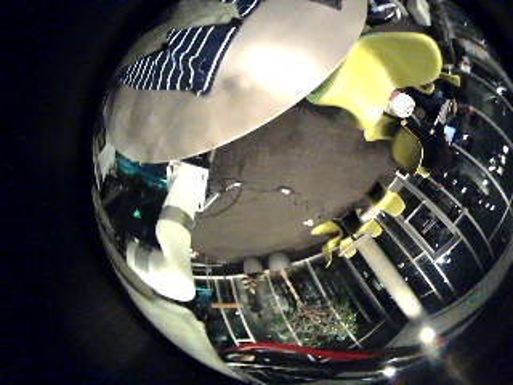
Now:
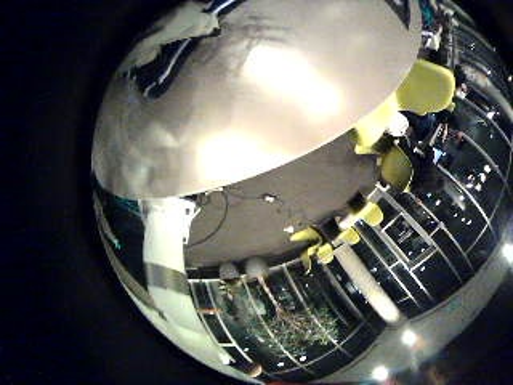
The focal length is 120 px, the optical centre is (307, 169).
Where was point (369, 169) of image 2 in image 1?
[384, 156]
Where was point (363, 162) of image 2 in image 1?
[376, 150]
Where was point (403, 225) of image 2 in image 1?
[426, 214]
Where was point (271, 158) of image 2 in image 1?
[246, 124]
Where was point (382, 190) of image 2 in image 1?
[402, 178]
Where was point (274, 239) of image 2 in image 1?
[296, 234]
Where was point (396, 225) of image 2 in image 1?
[419, 214]
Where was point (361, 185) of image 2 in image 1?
[378, 174]
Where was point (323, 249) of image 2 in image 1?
[345, 242]
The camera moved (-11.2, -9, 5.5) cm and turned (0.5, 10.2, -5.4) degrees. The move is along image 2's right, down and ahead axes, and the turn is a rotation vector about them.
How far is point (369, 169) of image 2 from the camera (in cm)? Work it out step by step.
Match in image 1: (384, 156)
Lens distortion: too large to triangulate
Depth by eye ~ 214.2 cm
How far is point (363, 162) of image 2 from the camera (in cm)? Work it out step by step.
Match in image 1: (376, 150)
Lens distortion: too large to triangulate
Depth by eye ~ 185.7 cm
